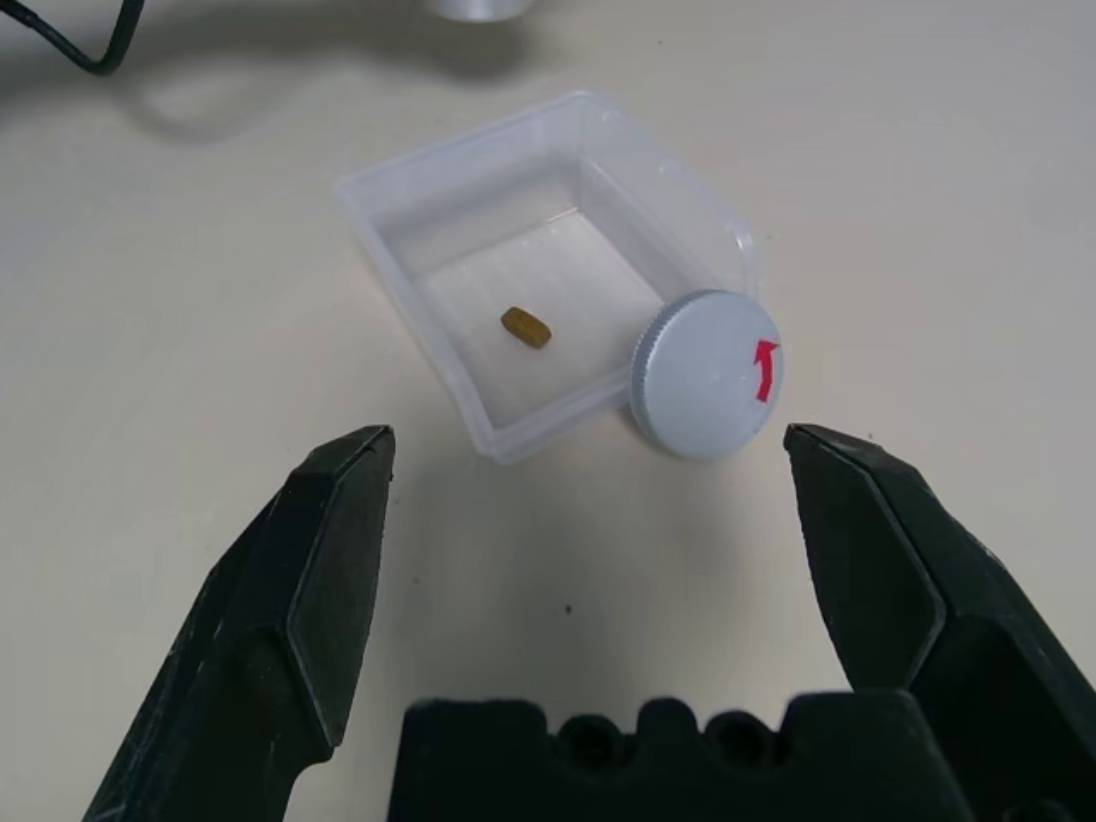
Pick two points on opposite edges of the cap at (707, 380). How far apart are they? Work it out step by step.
Physical size ~ 5.0 cm
Opposite edges: (707, 291), (707, 459)
Apparent size = 459 - 291 = 168 px
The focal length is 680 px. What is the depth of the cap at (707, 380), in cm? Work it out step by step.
Depth = focal length * physical size / apparent size = 680 * 5.0 / 168 = 20.2 cm
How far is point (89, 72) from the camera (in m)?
0.36
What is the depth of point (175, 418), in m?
0.24
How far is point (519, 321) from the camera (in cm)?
23.9
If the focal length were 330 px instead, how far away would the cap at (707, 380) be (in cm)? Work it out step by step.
Depth = focal length * physical size / apparent size = 330 * 5.0 / 168 = 9.8 cm
